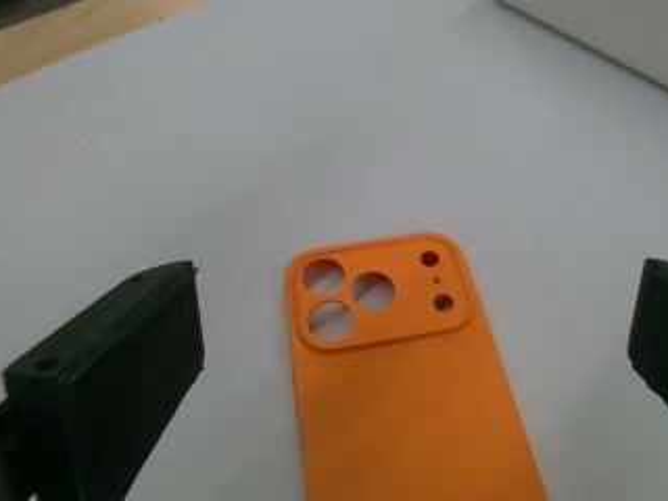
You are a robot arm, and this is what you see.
Looking at this photo, what's the depth of the case at (395, 385) (cm)? About 15.9 cm
Find which of the spot at pixel (520, 251) and the spot at pixel (46, 49) lies farther from the camera. The spot at pixel (46, 49)
Work out how far the spot at pixel (72, 385) is from the camera's viewpoint. Use cm. About 5.9 cm
what depth is the spot at pixel (629, 476) at
Use cm. About 14.8 cm
